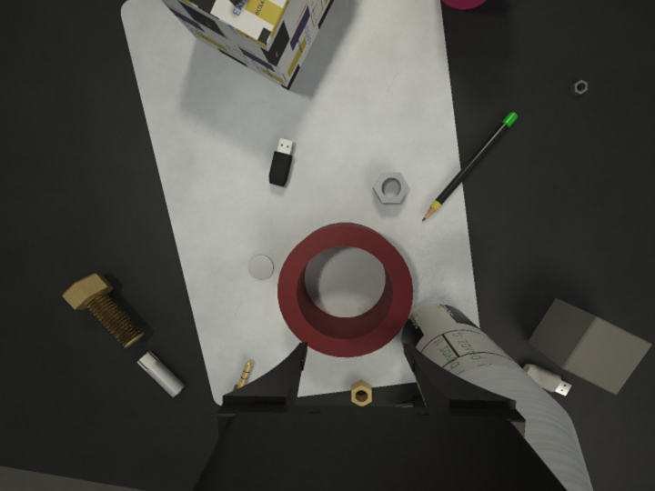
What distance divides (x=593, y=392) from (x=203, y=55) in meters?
0.47

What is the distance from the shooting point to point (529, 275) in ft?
0.92

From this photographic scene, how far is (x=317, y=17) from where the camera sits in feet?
0.80

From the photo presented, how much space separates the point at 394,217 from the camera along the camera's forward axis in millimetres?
278

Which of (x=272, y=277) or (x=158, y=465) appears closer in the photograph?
(x=272, y=277)

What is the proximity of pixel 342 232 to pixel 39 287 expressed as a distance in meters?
0.32

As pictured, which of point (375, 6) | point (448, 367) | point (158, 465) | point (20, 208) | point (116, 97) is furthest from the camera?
point (158, 465)

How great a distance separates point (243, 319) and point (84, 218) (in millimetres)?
183

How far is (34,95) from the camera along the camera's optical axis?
0.935 feet

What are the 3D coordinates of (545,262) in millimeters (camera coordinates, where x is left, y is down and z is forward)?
(-197, 15, 276)

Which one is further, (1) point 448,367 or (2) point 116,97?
(2) point 116,97

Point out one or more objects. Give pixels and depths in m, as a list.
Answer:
- cube [589, 345]: 0.236 m
- coin [260, 266]: 0.290 m
- pen [471, 164]: 0.261 m
- USB stick [281, 163]: 0.268 m
- nut [399, 182]: 0.261 m
- bottle [499, 376]: 0.157 m

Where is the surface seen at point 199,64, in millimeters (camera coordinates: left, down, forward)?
(113, -160, 271)

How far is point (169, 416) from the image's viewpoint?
322 millimetres

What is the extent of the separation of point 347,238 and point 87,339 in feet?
0.96

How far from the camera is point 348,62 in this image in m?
0.26

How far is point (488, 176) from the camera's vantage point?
269mm

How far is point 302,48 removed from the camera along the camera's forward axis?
0.25m
